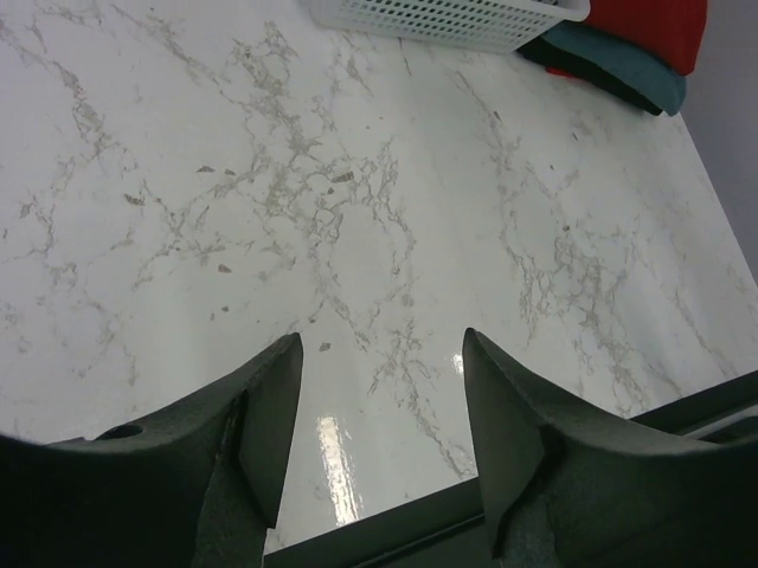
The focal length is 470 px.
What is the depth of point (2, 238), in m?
0.321
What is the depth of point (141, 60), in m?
0.404
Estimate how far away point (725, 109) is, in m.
0.754
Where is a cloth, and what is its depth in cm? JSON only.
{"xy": [598, 58], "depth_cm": 60.2}
